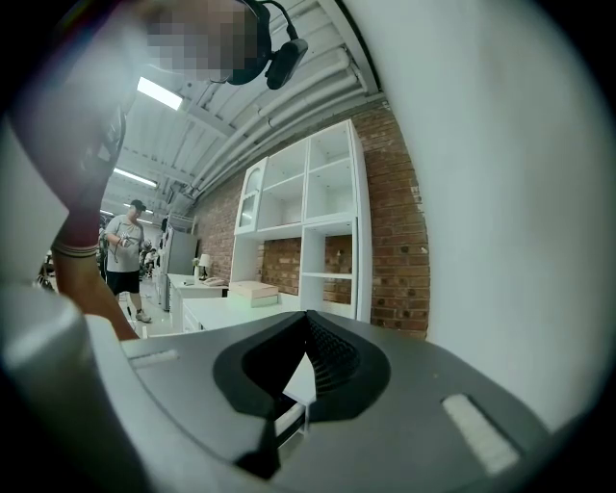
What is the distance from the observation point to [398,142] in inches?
32.28

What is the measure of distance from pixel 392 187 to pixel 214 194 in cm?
315.9

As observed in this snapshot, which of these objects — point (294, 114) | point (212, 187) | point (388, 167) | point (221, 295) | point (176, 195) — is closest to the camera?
point (388, 167)

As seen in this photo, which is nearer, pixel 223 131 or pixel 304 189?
pixel 304 189

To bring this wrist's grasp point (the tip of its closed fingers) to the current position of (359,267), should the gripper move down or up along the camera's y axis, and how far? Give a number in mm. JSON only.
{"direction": "down", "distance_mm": 43}

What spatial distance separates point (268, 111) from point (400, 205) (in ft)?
4.938

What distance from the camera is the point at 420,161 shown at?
0.580 metres

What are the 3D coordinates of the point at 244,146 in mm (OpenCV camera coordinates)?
(-844, -1286, 1637)

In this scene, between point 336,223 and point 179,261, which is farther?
point 179,261

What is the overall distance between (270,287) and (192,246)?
2504mm

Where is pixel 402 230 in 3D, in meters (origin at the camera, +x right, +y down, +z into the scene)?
(0.542, -0.074, 0.750)

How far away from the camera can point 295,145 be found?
95.6 cm

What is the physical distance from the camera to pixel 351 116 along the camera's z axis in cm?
108.3

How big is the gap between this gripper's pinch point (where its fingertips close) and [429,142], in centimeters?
68.6

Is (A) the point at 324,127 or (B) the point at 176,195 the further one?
(B) the point at 176,195

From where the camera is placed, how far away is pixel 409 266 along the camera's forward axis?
2.301ft

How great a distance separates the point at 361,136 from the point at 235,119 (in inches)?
70.91

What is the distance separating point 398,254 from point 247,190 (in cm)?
123.4

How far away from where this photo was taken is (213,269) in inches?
79.05

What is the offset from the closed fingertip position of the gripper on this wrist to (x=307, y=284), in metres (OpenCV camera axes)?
(0.002, 0.162, 0.640)

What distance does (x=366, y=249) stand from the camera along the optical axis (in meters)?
0.639

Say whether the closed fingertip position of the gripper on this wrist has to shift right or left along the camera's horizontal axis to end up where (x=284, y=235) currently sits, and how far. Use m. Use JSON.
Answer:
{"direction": "left", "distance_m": 0.170}

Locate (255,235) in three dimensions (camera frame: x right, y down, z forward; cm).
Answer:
(-41.6, -6.4, 110.3)

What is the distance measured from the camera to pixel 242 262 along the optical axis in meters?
1.169

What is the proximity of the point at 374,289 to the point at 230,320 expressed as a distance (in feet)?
2.648

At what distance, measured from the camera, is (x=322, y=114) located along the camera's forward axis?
1.238 metres

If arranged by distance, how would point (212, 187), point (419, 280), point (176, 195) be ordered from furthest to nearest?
point (176, 195) > point (212, 187) > point (419, 280)
